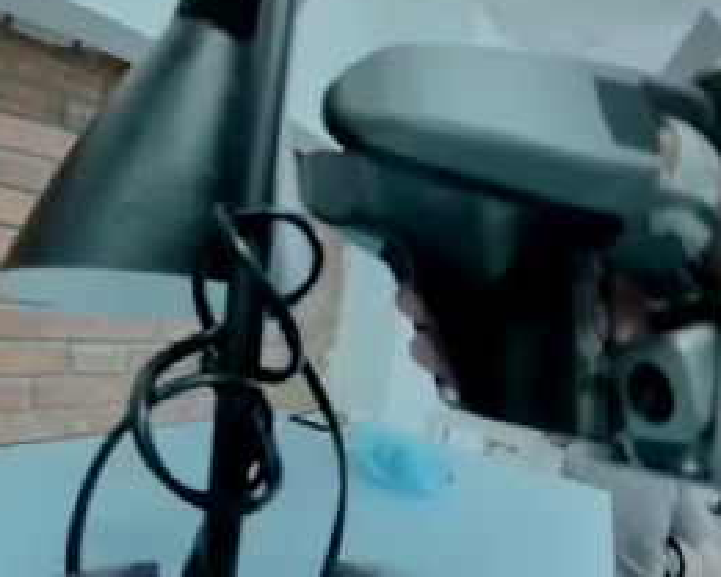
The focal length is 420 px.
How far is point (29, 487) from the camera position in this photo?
38.6 centimetres

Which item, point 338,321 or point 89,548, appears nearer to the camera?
point 89,548

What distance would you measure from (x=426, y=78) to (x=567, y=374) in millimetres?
90

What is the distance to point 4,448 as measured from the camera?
1.512ft

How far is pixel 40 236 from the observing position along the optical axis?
0.105 meters

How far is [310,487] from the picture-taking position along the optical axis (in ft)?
2.054

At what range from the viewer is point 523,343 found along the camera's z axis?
0.127 meters

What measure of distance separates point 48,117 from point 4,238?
0.208 metres

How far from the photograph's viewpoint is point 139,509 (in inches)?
16.91

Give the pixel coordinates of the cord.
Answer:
(335, 528)

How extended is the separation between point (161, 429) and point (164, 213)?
77.2cm

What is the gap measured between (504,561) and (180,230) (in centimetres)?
60.5

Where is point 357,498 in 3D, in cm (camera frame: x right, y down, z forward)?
(0.8, 33.2, 61.9)

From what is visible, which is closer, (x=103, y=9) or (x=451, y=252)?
(x=451, y=252)

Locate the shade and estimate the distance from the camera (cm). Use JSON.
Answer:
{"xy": [142, 180], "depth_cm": 10.7}

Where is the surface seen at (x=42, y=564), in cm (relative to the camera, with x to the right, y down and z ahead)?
(-29.8, 26.5, 26.6)

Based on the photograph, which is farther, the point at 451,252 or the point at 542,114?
the point at 451,252

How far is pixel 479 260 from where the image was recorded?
12.7 cm

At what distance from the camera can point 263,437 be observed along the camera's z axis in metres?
0.093
